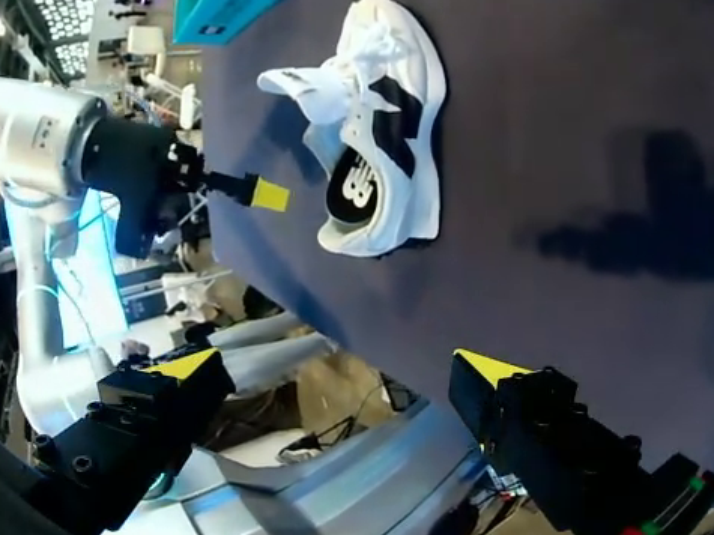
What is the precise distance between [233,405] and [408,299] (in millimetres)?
2870

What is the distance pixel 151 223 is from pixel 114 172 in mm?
53

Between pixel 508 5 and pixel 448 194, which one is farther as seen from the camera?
pixel 448 194

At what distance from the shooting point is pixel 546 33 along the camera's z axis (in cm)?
18.1

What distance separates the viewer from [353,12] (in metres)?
0.246

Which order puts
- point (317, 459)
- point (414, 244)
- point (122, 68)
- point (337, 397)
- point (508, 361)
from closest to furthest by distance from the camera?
1. point (508, 361)
2. point (414, 244)
3. point (317, 459)
4. point (337, 397)
5. point (122, 68)

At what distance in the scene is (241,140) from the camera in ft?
2.120

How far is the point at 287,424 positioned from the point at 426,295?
10.289ft

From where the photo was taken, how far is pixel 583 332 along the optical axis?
23.9cm

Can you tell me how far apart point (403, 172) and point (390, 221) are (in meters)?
0.048

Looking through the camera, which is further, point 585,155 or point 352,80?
point 352,80

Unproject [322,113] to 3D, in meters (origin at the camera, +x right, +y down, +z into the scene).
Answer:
(-0.026, -0.120, 0.225)

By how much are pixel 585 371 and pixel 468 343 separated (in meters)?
0.145

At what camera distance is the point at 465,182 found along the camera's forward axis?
0.298 metres

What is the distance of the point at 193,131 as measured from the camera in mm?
2225

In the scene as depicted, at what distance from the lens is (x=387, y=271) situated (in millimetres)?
417

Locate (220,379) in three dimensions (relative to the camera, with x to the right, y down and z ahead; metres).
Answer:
(-0.048, 0.041, 0.101)

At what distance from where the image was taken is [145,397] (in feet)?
0.199

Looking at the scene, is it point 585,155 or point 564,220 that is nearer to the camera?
point 585,155

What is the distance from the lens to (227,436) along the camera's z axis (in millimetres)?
2635

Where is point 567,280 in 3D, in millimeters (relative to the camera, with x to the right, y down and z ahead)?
(193, 16, 244)

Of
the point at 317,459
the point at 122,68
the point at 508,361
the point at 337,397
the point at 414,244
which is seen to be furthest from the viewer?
the point at 122,68

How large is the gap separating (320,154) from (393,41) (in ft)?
0.439
